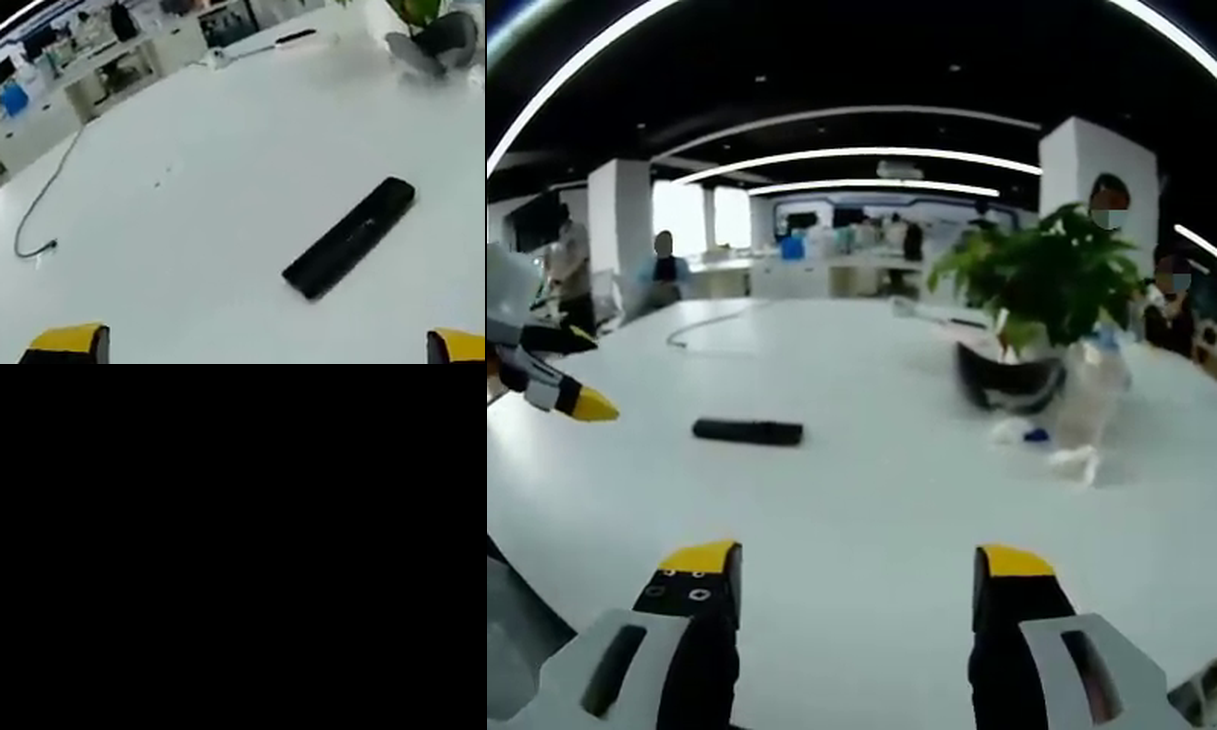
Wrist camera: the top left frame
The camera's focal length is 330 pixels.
For a two-finger grasp, how wide is the black remote near (349, 234)?
a. 0.039 meters
b. 0.074 meters
a. 0.039 meters
What distance is the black remote near (349, 234) from the camera at?
a. 0.442 meters
b. 0.283 meters
b. 0.283 meters
